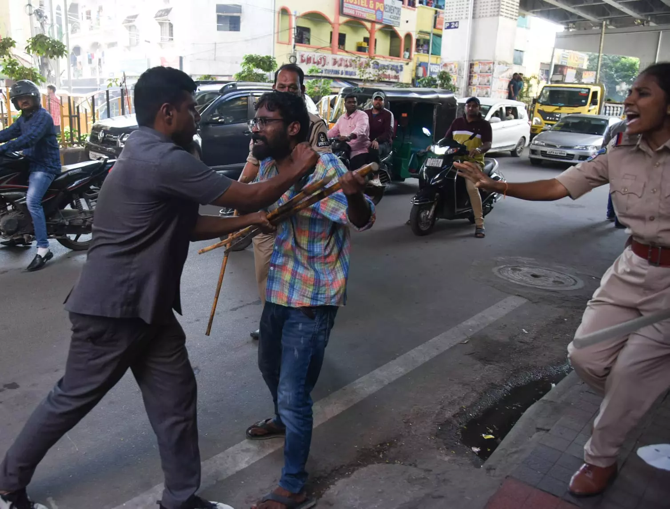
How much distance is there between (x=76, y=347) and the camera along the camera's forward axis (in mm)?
2266

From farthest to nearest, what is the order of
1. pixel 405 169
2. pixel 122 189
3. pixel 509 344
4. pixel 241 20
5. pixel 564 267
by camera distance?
pixel 241 20 > pixel 405 169 > pixel 564 267 > pixel 509 344 > pixel 122 189

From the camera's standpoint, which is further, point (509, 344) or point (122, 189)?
point (509, 344)

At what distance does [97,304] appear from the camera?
2.17 meters

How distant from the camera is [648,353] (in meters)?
2.49

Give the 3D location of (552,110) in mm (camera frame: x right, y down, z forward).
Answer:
(7714, -5114, 20625)

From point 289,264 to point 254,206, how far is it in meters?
0.35

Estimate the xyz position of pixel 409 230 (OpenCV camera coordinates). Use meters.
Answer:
(1.08, -0.35, 8.46)

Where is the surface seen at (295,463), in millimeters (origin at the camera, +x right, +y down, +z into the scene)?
(-171, 897, 2500)

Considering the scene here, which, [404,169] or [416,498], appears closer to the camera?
[416,498]

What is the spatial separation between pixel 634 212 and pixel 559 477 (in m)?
1.31

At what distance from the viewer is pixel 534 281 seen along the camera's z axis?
20.7 feet

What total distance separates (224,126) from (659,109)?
8593mm

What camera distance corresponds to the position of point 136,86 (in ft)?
7.31

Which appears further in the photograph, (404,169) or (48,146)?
(404,169)

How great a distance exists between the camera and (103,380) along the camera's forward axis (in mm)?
2297

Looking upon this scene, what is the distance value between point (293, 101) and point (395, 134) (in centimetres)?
986

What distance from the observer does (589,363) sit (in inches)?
104

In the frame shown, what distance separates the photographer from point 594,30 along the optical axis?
99.7 ft

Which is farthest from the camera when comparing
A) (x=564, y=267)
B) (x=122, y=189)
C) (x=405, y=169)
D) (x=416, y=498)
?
(x=405, y=169)

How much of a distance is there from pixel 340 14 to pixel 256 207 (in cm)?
3253

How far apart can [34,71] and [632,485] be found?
1372cm

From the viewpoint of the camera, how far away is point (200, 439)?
124 inches
